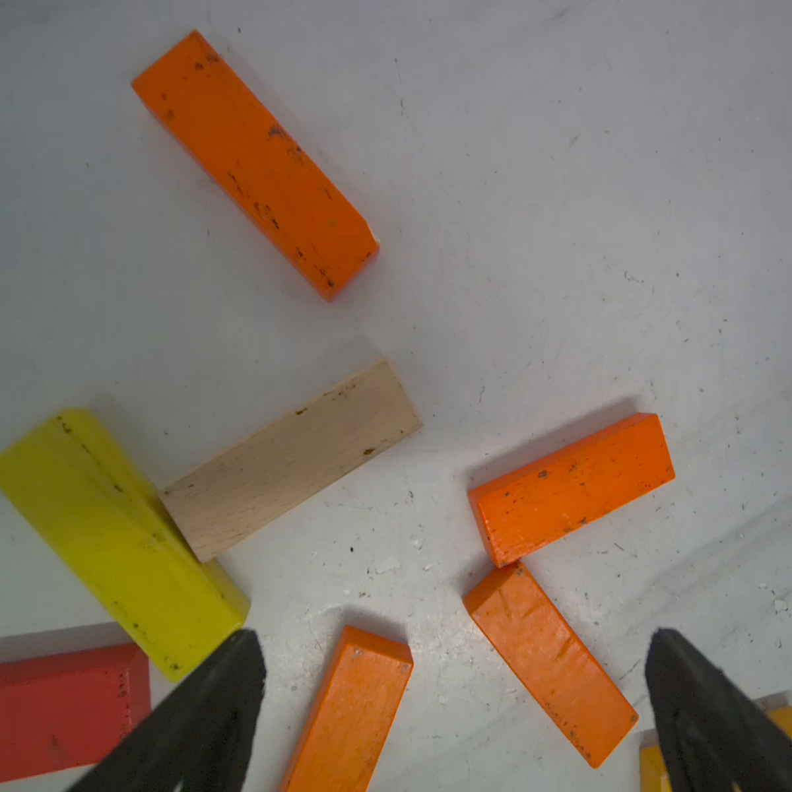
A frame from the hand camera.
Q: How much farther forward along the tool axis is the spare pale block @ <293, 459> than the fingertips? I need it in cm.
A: about 6.9 cm
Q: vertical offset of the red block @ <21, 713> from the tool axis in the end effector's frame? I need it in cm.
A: 5.8 cm down
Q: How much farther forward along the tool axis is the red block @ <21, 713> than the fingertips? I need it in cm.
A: about 2.1 cm
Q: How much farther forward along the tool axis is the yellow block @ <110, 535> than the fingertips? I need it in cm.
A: about 4.7 cm
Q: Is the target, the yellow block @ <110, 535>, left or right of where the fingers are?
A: left
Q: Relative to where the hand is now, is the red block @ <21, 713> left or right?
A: left
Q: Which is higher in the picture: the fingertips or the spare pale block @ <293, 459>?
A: the spare pale block @ <293, 459>
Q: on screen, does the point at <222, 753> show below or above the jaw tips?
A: below
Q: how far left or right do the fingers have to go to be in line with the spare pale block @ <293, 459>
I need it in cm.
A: 5.3 cm left
